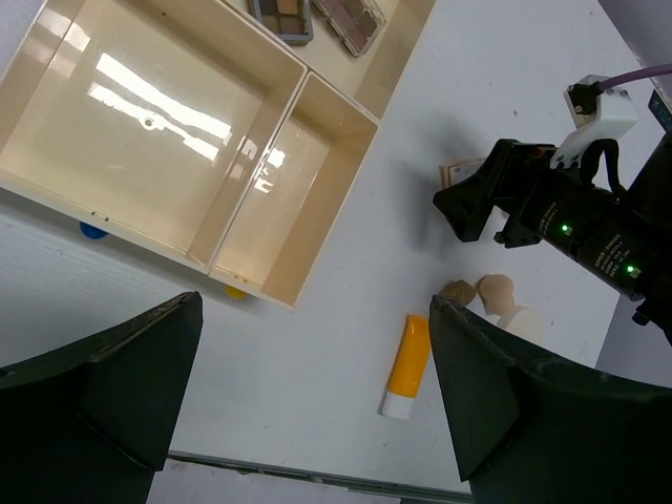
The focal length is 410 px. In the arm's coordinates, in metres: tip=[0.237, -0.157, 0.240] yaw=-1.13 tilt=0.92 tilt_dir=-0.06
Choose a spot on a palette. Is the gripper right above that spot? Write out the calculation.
Palette: pixel (286, 18)
Going straight down, the gripper lands at: (185, 251)
Offset right in the image ≈ 0.090 m
Offset up in the image ≈ 0.194 m
Image right, in the arm's axes = (cos(yaw), sin(yaw)) = (cos(-1.13), sin(-1.13)) = (0.427, -0.904)
Image up, in the arm's axes = (-sin(yaw), cos(yaw)) = (0.904, 0.427)
Move = offset right · image right + offset up · image up = 0.090 · (0.427, -0.904) + 0.194 · (0.904, 0.427) = (0.214, 0.001) m
New position = tip + move = (0.237, -0.157) + (0.214, 0.001) = (0.451, -0.156) m
Distance to move = √(0.214² + 0.001²) = 0.214 m
Lined up (within 0.02 m)? 0.214 ≥ 0.02, so no
